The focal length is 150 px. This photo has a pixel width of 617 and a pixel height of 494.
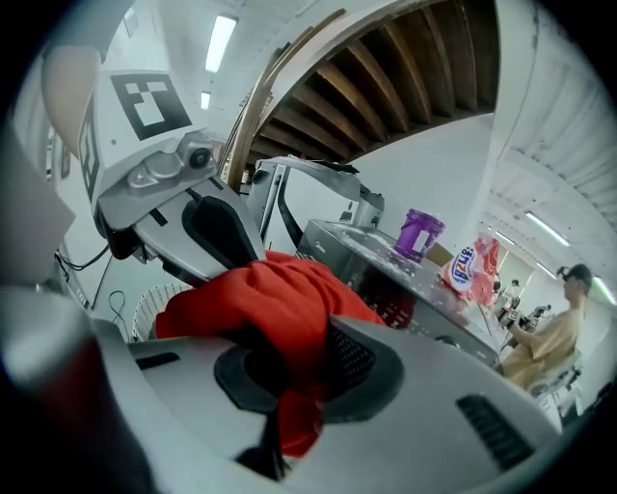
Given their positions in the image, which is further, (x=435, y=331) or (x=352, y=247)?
(x=352, y=247)

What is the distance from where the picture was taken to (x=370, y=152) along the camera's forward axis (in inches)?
63.04

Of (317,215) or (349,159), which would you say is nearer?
(317,215)

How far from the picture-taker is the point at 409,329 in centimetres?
22.8

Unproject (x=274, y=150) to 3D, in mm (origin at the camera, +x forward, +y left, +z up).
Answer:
(1579, 477, 1152)

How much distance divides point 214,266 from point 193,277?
1.5 centimetres

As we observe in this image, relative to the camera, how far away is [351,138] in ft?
4.560

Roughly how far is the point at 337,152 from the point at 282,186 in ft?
4.405

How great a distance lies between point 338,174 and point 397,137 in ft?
4.462

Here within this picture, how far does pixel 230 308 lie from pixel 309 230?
0.404 metres

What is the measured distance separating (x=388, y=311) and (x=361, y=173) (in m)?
1.871

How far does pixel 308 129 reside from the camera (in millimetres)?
1288

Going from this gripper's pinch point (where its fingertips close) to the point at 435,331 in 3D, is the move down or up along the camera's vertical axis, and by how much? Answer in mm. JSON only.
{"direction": "down", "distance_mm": 108}

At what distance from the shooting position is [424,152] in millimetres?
1171

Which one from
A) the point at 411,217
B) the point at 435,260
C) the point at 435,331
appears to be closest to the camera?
the point at 435,331

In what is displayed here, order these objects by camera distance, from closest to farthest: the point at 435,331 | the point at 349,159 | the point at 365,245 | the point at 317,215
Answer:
1. the point at 435,331
2. the point at 365,245
3. the point at 317,215
4. the point at 349,159

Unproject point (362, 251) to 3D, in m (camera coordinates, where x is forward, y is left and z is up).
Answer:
(0.348, -0.123, -0.019)

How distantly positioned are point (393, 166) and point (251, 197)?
155.2 centimetres

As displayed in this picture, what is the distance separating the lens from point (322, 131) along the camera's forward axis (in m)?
1.375

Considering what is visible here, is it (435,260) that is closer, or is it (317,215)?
(317,215)

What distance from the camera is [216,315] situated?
0.068 meters

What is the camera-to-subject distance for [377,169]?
157.8cm

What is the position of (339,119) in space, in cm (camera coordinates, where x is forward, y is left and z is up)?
(117.5, -26.6, 123.8)

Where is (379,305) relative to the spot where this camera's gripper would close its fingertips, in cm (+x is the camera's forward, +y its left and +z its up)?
(17.0, -14.6, -7.7)

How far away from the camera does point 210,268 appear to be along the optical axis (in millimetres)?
84

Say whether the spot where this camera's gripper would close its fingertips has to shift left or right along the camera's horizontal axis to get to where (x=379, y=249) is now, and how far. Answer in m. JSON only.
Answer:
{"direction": "right", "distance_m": 0.211}

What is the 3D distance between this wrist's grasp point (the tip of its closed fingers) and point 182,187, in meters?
0.129
